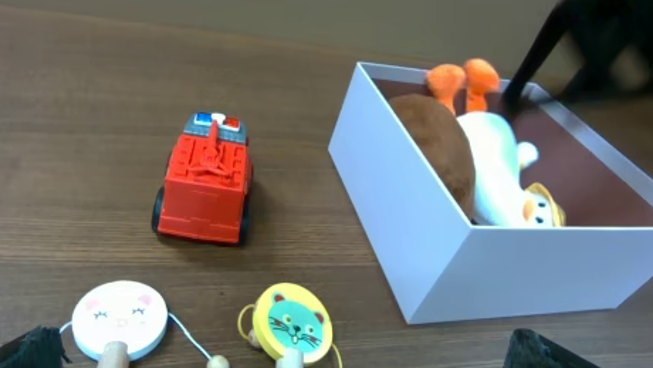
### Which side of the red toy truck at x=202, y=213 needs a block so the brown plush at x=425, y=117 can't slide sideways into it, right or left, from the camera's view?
Right

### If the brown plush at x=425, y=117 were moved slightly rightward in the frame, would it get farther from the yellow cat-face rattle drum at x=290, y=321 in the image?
Yes

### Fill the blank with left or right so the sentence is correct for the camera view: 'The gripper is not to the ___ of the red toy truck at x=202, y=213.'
Left

